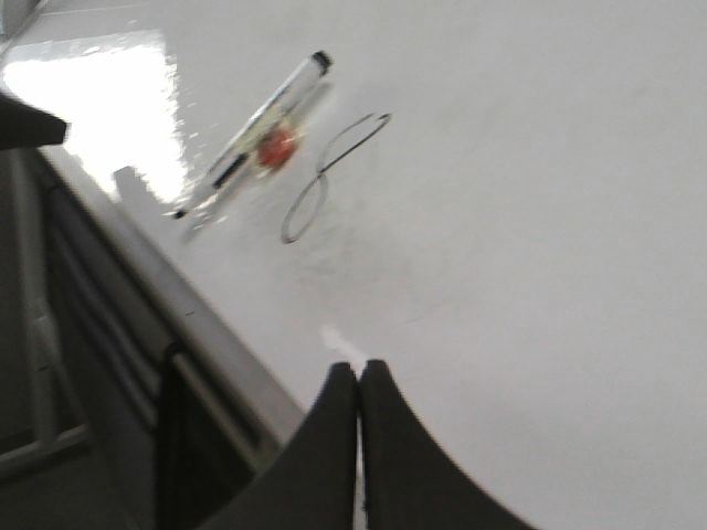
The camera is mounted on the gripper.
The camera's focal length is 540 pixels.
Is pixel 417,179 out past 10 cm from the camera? Yes
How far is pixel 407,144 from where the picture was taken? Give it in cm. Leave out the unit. 31.1
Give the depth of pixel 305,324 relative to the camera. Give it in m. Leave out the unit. 0.291
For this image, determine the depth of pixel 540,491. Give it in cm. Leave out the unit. 20.6
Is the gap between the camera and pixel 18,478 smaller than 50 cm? No
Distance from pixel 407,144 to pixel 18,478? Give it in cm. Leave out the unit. 134.1
